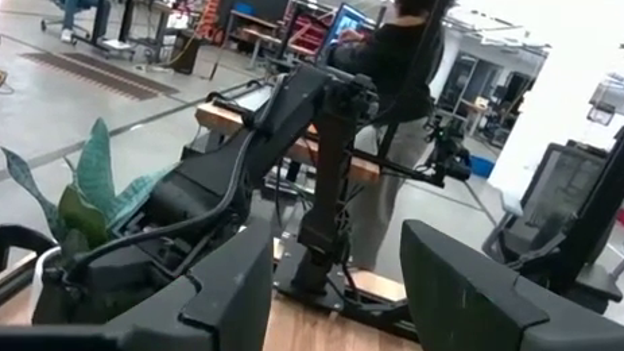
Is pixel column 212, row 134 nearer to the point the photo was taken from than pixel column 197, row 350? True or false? False
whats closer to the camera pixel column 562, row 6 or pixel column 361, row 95 pixel column 361, row 95
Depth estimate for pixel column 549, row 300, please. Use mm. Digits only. 67
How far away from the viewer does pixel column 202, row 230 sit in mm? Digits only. 458
